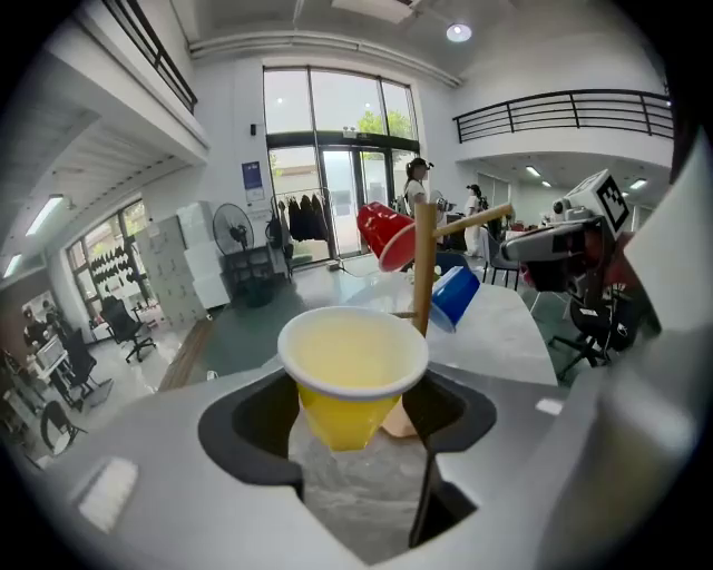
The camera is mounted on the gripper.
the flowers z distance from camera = flowers not visible
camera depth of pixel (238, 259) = 2.57 metres
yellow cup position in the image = (352, 372)
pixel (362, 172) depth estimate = 3.29 metres
